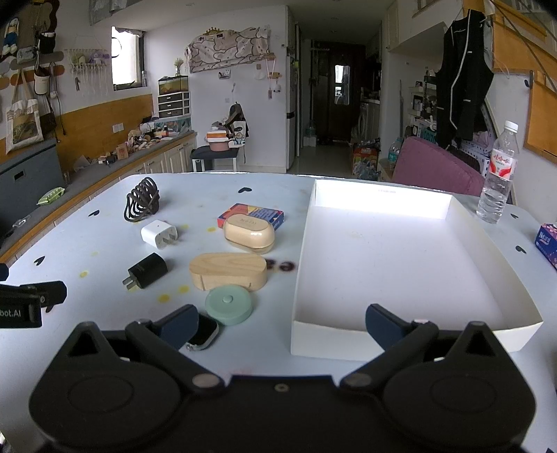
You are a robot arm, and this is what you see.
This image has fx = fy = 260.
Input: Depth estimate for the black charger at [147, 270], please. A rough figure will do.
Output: The depth is 274 millimeters.
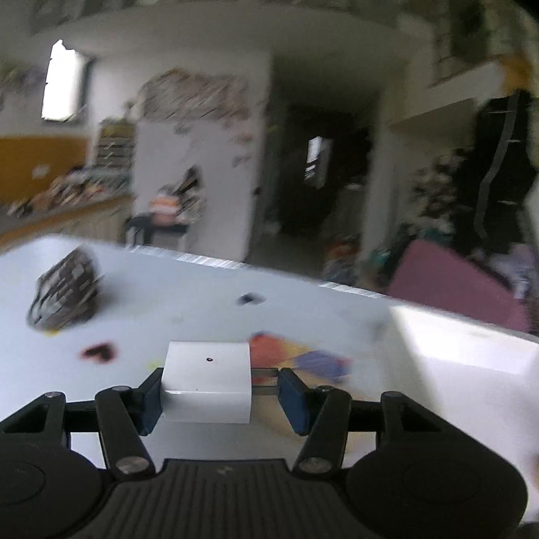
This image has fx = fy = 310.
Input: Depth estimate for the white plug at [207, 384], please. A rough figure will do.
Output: The depth is 129 millimeters.
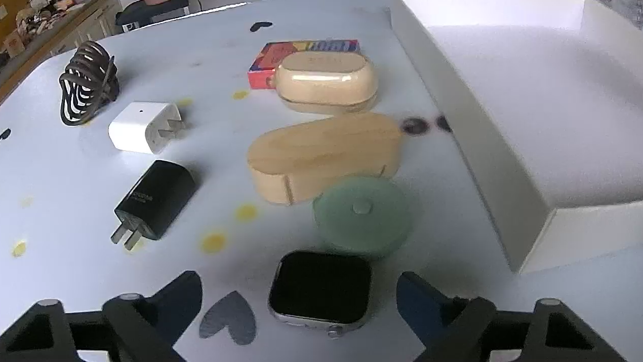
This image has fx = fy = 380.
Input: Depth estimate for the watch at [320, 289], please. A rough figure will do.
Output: The depth is 158 millimeters.
